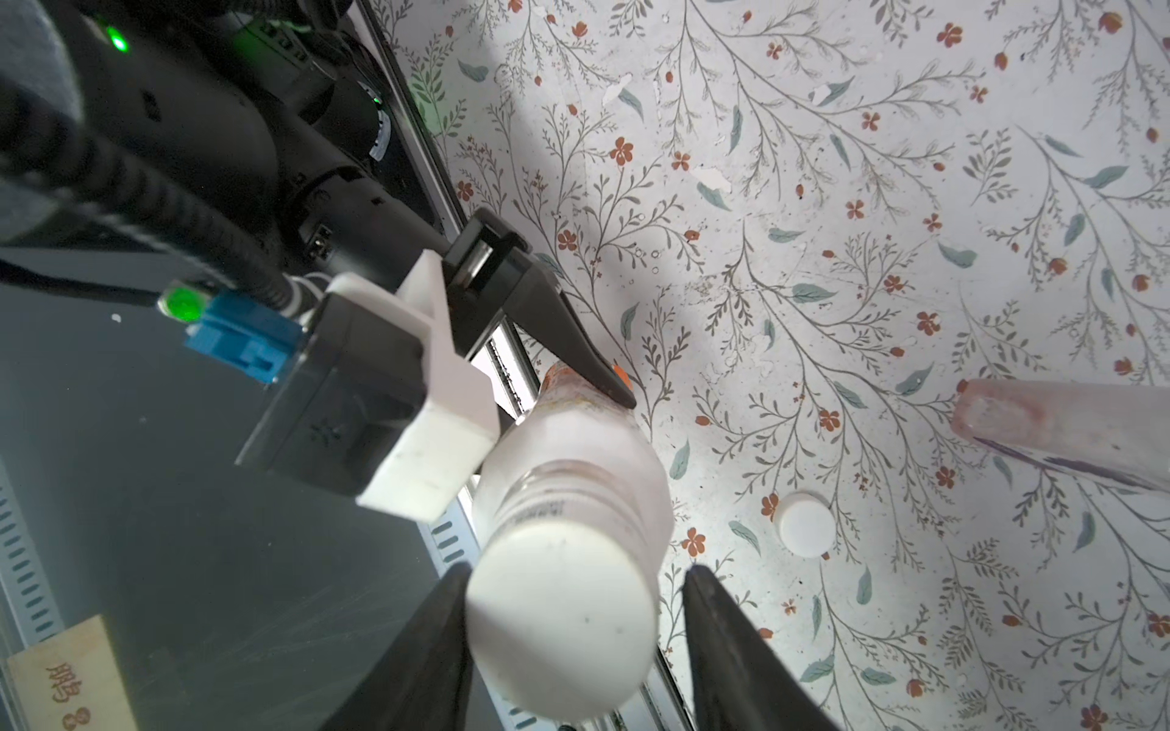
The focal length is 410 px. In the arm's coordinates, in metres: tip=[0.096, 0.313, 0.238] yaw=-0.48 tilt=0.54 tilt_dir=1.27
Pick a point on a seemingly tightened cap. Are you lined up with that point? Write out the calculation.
Seemingly tightened cap: at (562, 616)
Going straight down, the gripper lands at: (582, 591)
Offset right in the picture ≈ -0.003 m
Offset up in the picture ≈ 0.003 m
Picture right, in the arm's axes = (cos(yaw), sin(yaw)) = (cos(-0.48), sin(-0.48)) = (0.887, -0.462)
Picture up, in the arm's axes = (-sin(yaw), cos(yaw)) = (0.462, 0.887)
Move = offset right × picture right + offset up × picture up = -0.003 × (0.887, -0.462) + 0.003 × (0.462, 0.887) = (-0.001, 0.004) m
Goal = tip + move = (0.096, 0.313) + (-0.001, 0.004) = (0.095, 0.317) m
Distance to move = √((-0.001)² + 0.004²) = 0.004 m
Lined up (within 0.02 m)? 0.004 < 0.02, so yes
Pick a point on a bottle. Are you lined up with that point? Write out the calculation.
Bottle: at (571, 473)
Going straight down, the gripper lands at: (582, 591)
Offset right in the picture ≈ -0.003 m
Offset up in the picture ≈ 0.025 m
Picture right, in the arm's axes = (cos(yaw), sin(yaw)) = (cos(-0.48), sin(-0.48)) = (0.887, -0.462)
Picture up, in the arm's axes = (-sin(yaw), cos(yaw)) = (0.462, 0.887)
Move = offset right × picture right + offset up × picture up = -0.003 × (0.887, -0.462) + 0.025 × (0.462, 0.887) = (0.009, 0.024) m
Goal = tip + move = (0.096, 0.313) + (0.009, 0.024) = (0.105, 0.337) m
Distance to move = √(0.009² + 0.024²) = 0.026 m
Lined up (within 0.02 m)? 0.026 ≥ 0.02, so no
